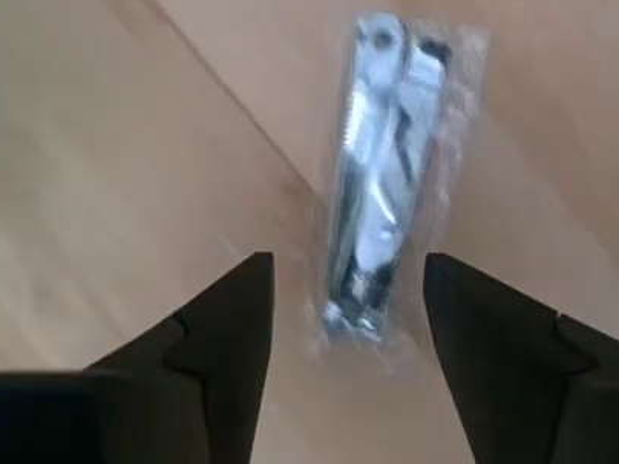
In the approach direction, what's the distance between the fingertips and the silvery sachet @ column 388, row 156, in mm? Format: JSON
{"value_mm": 20}
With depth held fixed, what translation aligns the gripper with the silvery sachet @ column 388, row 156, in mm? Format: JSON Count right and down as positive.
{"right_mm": 9, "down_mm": -23}
